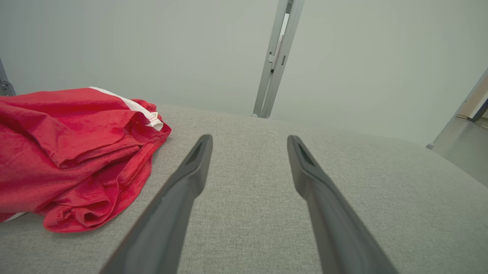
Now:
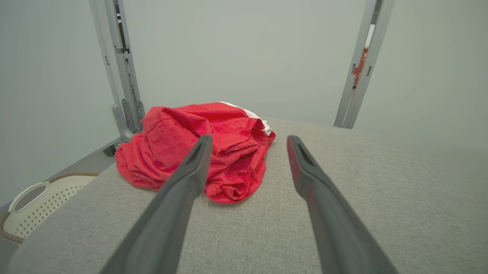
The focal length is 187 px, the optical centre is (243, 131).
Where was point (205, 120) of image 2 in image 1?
[45, 116]
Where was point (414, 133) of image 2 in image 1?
[320, 120]
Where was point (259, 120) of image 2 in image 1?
[139, 113]
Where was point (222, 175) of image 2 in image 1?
[73, 193]
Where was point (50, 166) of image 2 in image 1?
out of view
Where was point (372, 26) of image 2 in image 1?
[286, 15]
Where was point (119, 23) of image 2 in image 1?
out of view
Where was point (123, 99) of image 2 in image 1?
out of view
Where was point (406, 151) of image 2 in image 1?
[306, 140]
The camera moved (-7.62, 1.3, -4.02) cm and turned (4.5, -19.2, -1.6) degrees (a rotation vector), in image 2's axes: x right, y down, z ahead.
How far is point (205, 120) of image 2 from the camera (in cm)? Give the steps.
Same point in image 1: (45, 116)
Lens distortion: too large to triangulate
Depth: about 28.5 cm
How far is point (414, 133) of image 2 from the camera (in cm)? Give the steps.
Same point in image 1: (320, 120)
Lens distortion: too large to triangulate
Depth: about 72.7 cm
